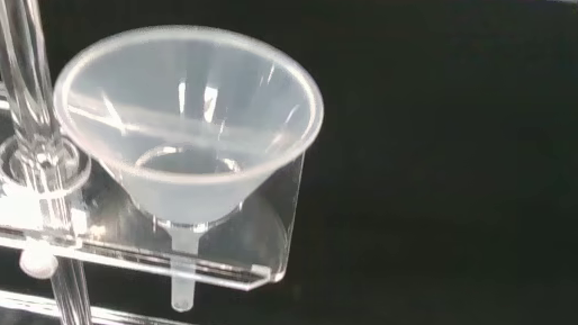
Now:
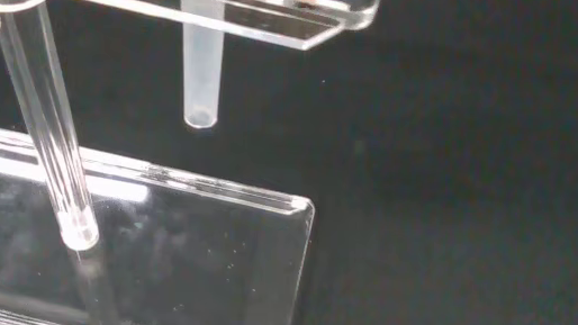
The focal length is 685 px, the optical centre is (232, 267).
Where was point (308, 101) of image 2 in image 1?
hidden
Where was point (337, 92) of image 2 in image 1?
hidden
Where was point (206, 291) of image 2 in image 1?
out of view
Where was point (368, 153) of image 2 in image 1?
[302, 296]
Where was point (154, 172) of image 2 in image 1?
[142, 321]
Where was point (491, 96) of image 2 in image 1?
[392, 246]
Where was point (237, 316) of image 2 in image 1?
out of view
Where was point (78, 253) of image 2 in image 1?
out of view
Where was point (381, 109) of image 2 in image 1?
[310, 260]
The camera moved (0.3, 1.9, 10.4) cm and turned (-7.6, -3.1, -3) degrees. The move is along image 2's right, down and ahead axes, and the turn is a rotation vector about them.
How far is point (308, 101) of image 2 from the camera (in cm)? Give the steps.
In image 1: hidden, so can't triangulate
Depth by eye ≈ 36.4 cm
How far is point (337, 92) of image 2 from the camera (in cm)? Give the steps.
In image 1: hidden, so can't triangulate
Depth by eye ≈ 36.8 cm
